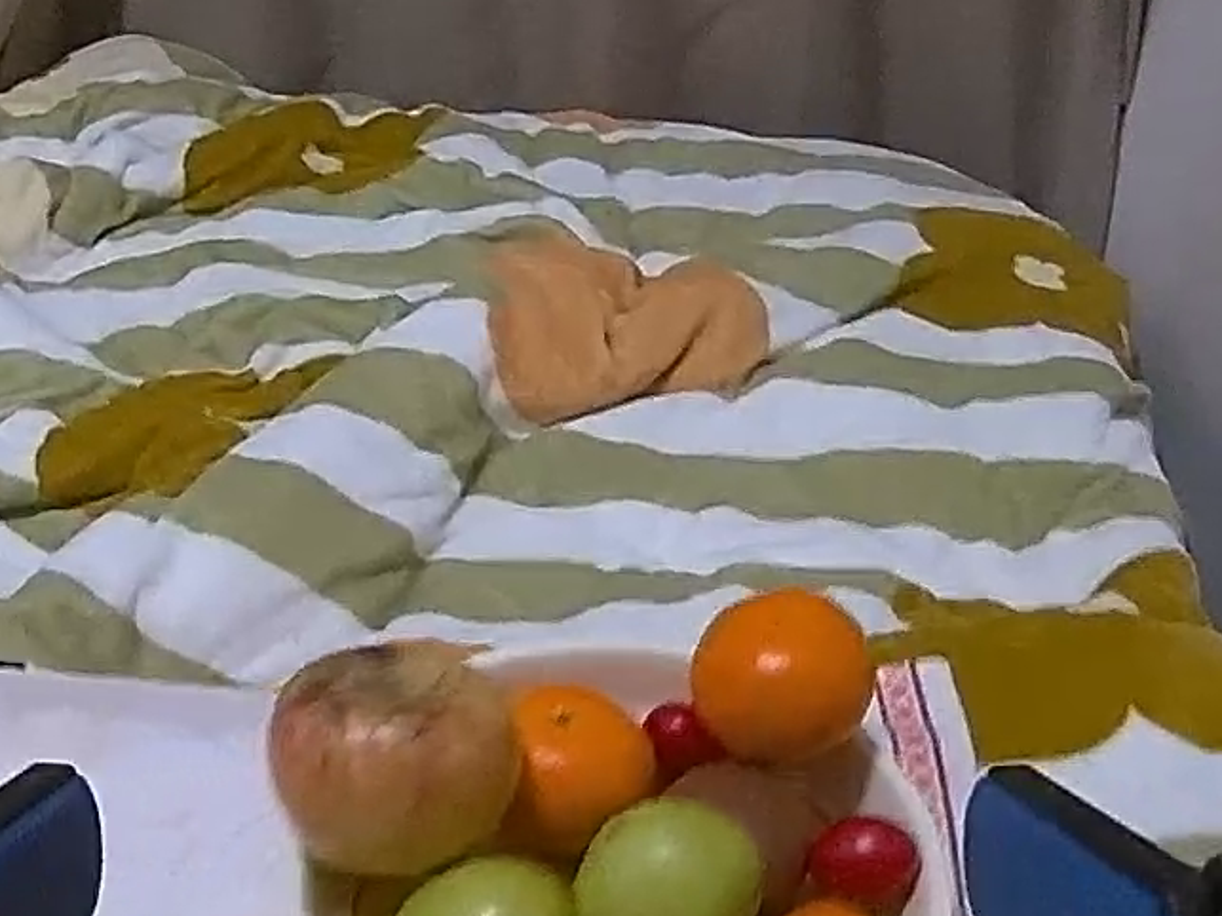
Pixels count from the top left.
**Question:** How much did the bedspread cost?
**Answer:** I can't tell its price from the photo.

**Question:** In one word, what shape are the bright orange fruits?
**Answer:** Round

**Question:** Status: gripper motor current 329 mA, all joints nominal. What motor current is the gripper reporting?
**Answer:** The gripper motor current is 329 mA.

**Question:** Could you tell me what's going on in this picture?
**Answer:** A pale container of colorful round fruit sits in front of a bed covered with a striped, patterned blanket, with a curtain behind it.

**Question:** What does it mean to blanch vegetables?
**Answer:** Briefly boiling, then chilling them

**Question:** How much is the width of the large reddish apple at (394, 755), in cm?
**Answer:** The span of the large reddish apple at (394, 755) from edge to edge is 7.1 cm.

